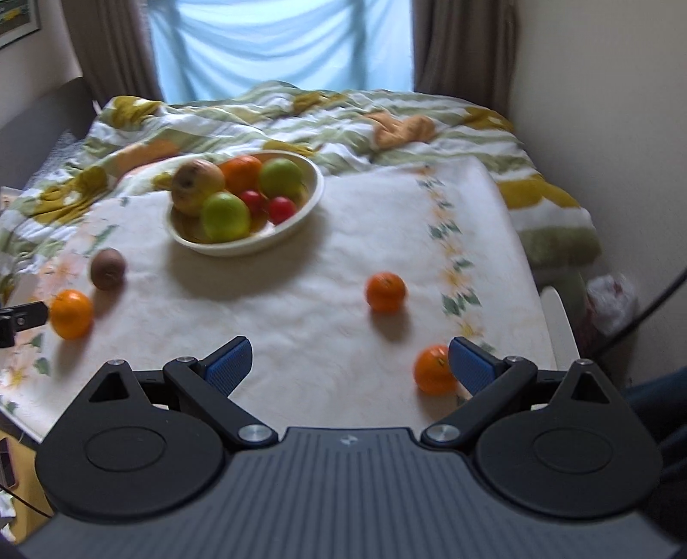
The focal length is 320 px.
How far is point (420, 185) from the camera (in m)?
0.406
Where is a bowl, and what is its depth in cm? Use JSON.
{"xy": [180, 225], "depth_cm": 34.3}
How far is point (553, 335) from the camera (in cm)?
22.5
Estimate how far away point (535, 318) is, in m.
0.247
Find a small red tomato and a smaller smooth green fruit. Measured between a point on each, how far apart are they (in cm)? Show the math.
Small red tomato: at (280, 208), depth ≈ 33.8 cm
Smaller smooth green fruit: at (225, 216), depth ≈ 30.9 cm
Offset in the image plane ≈ 5.3 cm
Depth offset = 33.8 - 30.9 = 2.9 cm
Distance = sqrt(offset in the image plane^2 + depth offset^2) = sqrt(5.3^2 + 2.9^2) = 6.0 cm
